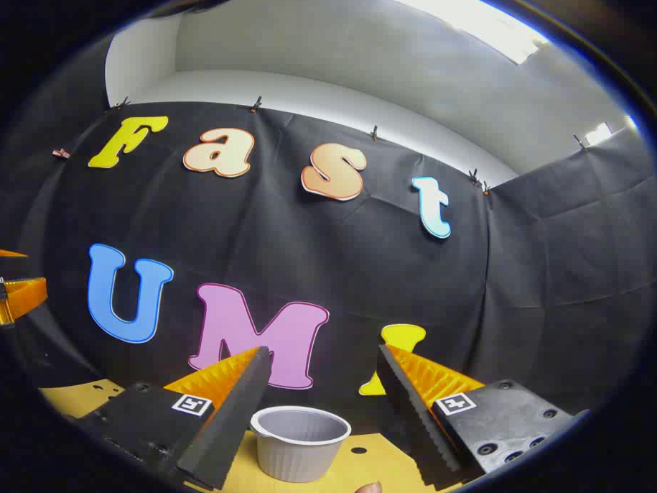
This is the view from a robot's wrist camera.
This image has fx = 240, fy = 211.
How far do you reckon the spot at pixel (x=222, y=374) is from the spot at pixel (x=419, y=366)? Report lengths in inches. about 3.9 in
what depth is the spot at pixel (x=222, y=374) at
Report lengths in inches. about 3.4 in
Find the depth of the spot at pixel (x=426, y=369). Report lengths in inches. about 3.6 in
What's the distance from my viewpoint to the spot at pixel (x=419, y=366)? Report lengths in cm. about 9.7 cm
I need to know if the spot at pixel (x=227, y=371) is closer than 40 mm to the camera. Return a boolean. false
